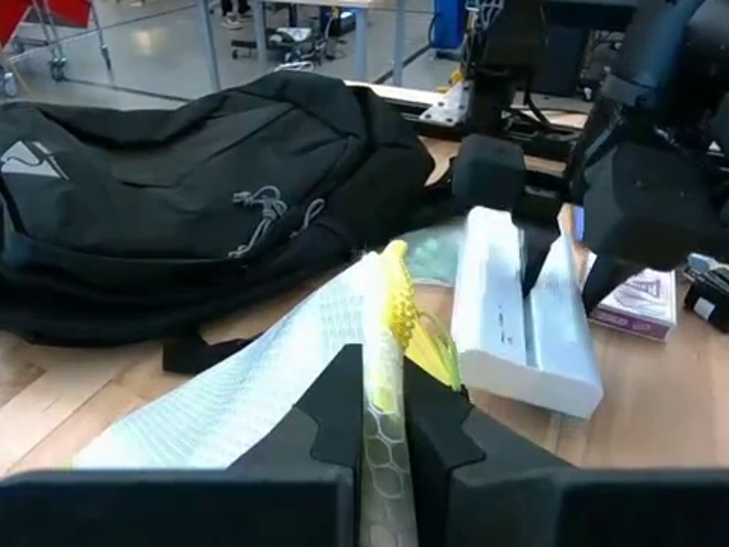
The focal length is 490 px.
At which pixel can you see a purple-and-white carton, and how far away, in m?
[635, 298], 0.393 m

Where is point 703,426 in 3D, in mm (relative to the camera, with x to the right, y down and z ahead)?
(212, 96, 324)

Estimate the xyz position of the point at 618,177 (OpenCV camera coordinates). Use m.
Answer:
(0.120, -0.046, 0.243)

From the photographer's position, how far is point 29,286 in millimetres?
312

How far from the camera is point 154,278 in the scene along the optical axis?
1.104 feet

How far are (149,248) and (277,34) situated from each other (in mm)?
3821

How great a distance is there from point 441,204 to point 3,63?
397.2 centimetres

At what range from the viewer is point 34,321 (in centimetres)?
32.0

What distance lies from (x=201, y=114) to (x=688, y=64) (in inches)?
19.10

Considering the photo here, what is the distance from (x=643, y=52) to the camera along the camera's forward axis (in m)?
0.258

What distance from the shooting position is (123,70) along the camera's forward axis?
138.34 inches

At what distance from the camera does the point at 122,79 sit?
3.360 m

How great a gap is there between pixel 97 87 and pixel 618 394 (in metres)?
3.920

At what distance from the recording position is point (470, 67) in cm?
61.0

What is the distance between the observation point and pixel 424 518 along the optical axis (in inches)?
2.72

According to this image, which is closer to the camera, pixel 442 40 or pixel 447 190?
pixel 447 190

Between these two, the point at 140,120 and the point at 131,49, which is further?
the point at 131,49
